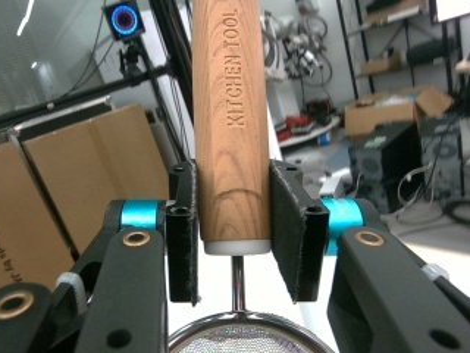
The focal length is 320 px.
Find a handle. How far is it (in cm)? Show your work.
Location: (228, 68)
Endpoints: (196, 128), (267, 125)
Apparent span = √((267 - 196)² + (128 - 125)²) = 71 px
Physical span ≈ 2.2 cm
Distance from the camera = focal length · physical span / apparent span = 320 · 2.2 / 71 = 9.9 cm
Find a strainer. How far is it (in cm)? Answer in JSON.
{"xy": [237, 331], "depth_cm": 8.6}
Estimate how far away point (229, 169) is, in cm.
9.6
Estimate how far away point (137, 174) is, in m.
2.142
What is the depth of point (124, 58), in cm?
129.3
